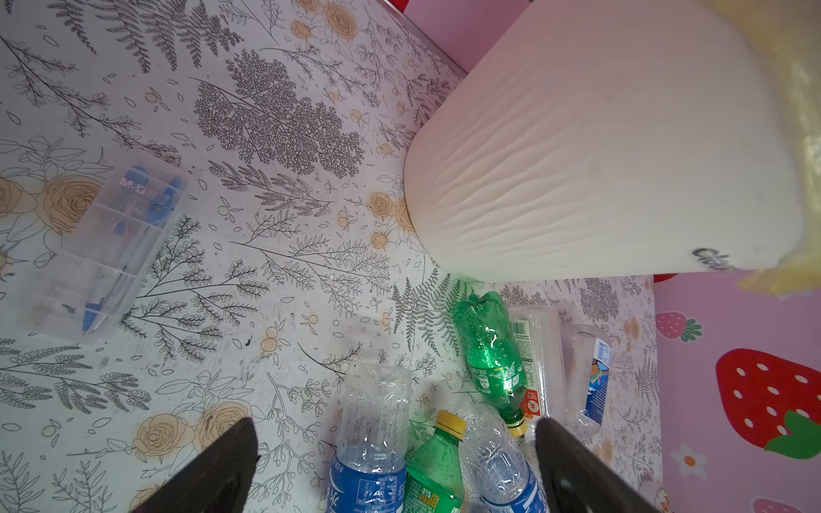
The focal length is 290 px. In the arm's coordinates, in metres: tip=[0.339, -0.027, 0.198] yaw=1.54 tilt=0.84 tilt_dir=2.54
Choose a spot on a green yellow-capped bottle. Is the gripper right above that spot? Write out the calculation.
Green yellow-capped bottle: at (434, 488)
Spot straight below the gripper: (283, 373)
Offset right in the image ≈ 0.127 m
Offset up in the image ≈ -0.096 m
Image right, in the arm's axes = (cos(yaw), sin(yaw)) = (cos(1.54), sin(1.54)) = (0.031, 1.000)
Image up, in the arm's axes = (-sin(yaw), cos(yaw)) = (-1.000, 0.031)
Move = offset right * image right + offset up * image up = 0.127 * (0.031, 1.000) + (-0.096) * (-1.000, 0.031) = (0.100, 0.124) m
New position = tip + move = (0.339, -0.027) + (0.100, 0.124) = (0.439, 0.097) m
Distance to move = sqrt(0.100^2 + 0.124^2) = 0.159 m
Lined up (within 0.02 m)? 0.159 >= 0.02, so no
